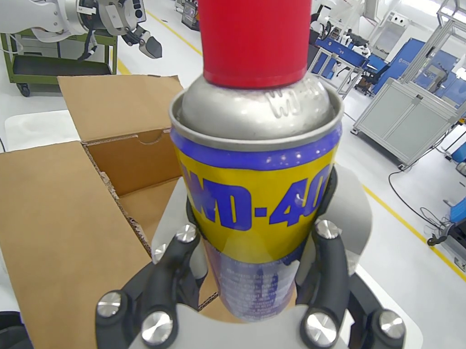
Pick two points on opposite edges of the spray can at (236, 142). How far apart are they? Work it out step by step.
Physical size ≈ 5.4 cm
Edges: (175, 145), (339, 138)
Size in pixels = √((339 - 175)² + (145 - 138)²) = 164 px
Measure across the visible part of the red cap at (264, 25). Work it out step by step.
Physical size ≈ 3.1 cm
Edges: (200, 25), (309, 25)
Size in pixels = 309 - 200 = 109 px
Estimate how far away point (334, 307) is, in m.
0.063
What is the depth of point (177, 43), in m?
3.215
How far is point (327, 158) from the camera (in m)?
0.071
